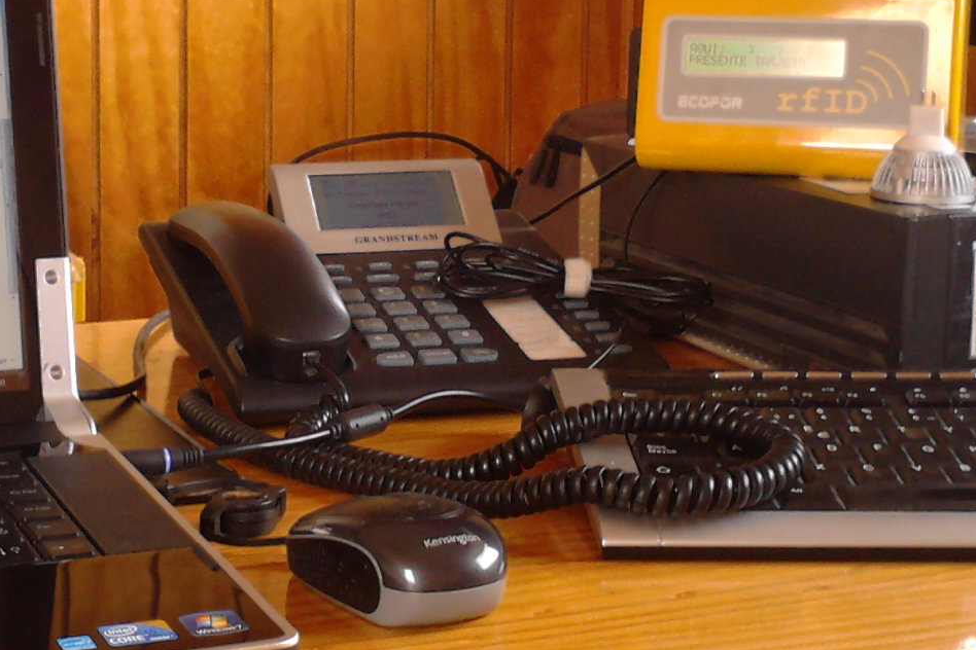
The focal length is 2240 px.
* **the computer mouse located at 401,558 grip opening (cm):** 4.5
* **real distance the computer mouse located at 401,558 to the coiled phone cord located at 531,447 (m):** 0.138
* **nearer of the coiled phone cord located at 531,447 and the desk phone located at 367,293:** coiled phone cord
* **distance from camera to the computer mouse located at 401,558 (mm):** 764
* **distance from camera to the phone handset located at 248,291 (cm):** 99.5
